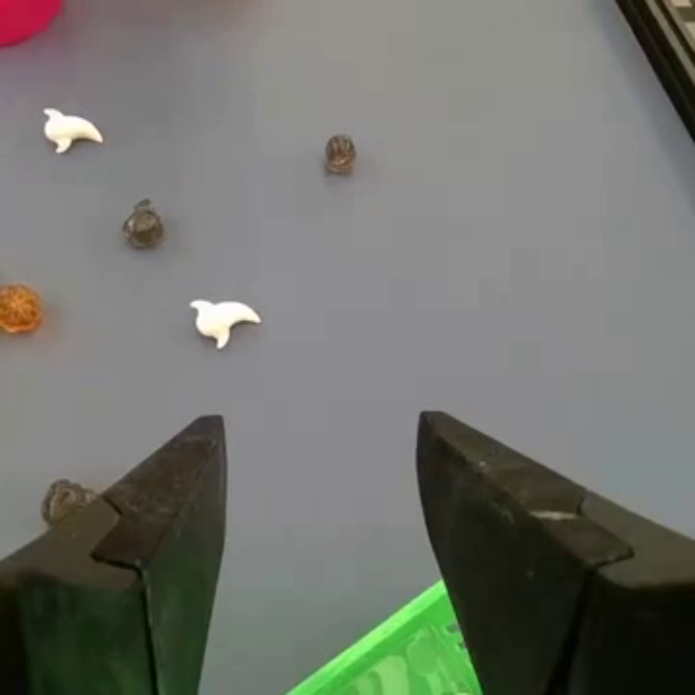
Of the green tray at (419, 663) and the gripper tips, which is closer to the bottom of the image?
The green tray at (419, 663)

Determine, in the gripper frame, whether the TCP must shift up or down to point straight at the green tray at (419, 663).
Down

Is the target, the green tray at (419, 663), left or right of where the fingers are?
Right

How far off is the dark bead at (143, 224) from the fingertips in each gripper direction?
Left by 7.1 cm / up by 0.1 cm / forward by 23.5 cm

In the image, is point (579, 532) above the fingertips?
No

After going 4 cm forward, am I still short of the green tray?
Yes

